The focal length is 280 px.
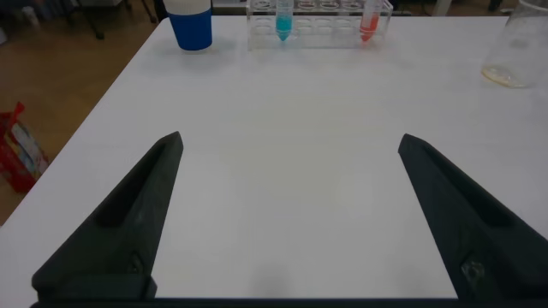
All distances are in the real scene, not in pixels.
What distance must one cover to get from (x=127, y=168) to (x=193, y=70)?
21.0cm

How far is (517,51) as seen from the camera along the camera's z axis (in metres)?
0.380

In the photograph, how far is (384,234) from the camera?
245 mm

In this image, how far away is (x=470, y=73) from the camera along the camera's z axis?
43.8cm

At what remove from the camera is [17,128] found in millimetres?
1031

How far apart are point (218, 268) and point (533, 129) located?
1.344 ft

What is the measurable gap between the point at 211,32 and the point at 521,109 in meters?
0.480

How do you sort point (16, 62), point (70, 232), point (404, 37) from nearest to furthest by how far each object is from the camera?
point (70, 232) < point (404, 37) < point (16, 62)

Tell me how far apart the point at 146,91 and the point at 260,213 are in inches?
10.36

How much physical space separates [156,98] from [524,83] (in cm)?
52.7

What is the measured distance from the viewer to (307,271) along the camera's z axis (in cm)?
22.2

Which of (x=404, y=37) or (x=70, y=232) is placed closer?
(x=70, y=232)

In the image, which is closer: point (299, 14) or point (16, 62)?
point (299, 14)

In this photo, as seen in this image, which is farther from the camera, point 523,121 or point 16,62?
point 16,62

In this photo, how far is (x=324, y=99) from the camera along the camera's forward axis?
38.7 centimetres

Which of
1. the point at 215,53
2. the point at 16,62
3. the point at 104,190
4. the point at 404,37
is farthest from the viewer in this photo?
the point at 16,62

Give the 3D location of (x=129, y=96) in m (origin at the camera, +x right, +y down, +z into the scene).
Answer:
(-0.198, -0.080, 0.389)

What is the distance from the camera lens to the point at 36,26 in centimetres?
238.2

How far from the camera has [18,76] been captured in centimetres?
180.3

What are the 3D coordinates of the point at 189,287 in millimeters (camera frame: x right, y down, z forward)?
(-62, 104, 213)

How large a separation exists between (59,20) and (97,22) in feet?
1.199

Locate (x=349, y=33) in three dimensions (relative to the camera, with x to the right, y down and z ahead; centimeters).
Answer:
(14.2, -21.1, 48.7)

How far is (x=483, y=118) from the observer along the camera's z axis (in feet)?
1.174
